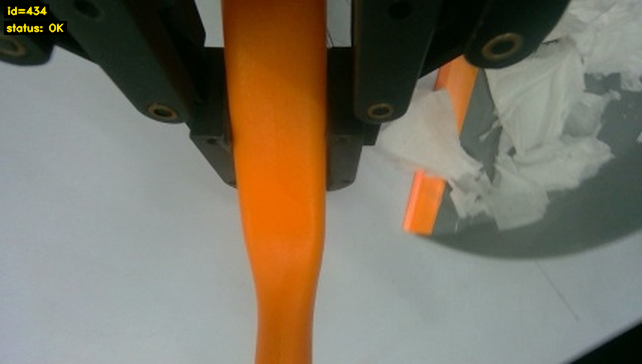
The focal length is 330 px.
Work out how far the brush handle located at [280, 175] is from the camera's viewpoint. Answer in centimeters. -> Around 8.4 centimeters
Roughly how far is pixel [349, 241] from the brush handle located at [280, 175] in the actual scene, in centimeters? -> Around 12.2 centimeters
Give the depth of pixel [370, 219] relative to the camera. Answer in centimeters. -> Around 19.2 centimeters
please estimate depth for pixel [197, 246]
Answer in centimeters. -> Around 18.4 centimeters
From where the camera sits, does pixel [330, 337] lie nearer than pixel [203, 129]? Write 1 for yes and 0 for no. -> 0
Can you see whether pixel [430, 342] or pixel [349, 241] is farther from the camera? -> Pixel [430, 342]
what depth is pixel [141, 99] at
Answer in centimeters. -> Around 6.7 centimeters
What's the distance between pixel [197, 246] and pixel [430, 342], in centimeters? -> Around 18.3 centimeters
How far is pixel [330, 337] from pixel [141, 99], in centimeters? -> Around 20.9 centimeters
